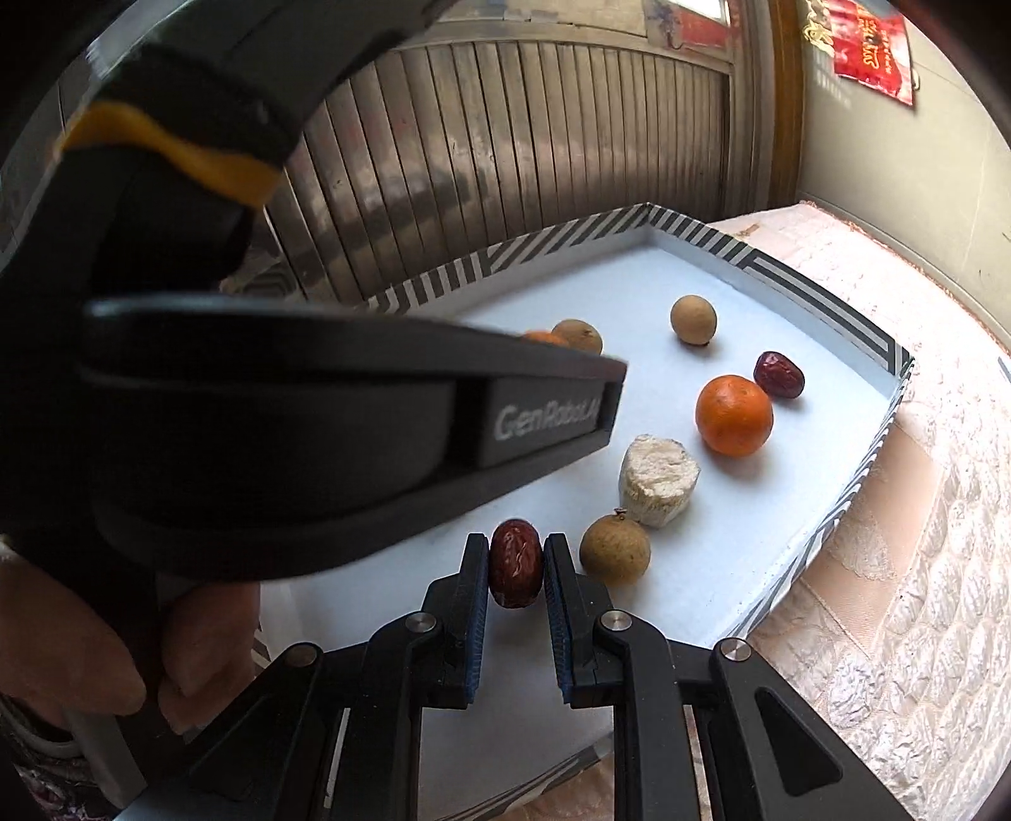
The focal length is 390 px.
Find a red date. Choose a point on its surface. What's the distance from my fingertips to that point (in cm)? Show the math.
Where the fingertips would meet: at (511, 555), depth: about 12.9 cm
Red date: at (515, 563), depth: about 10.9 cm
Forward = object depth - fingertip depth = 10.9 - 12.9 = -2.0 cm
Right of the fingertips: about 0.1 cm
Down from the fingertips: about -0.3 cm
Total distance = sqrt(forward^2 + right^2 + down^2) = sqrt((-2.0)^2 + 0.1^2 + (-0.3)^2) = 2.0 cm
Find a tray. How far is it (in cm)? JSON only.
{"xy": [821, 297], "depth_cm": 16.4}
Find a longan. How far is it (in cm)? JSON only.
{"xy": [615, 549], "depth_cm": 11.2}
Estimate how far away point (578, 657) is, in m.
0.069
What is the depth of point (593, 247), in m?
0.246
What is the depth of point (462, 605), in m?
0.085
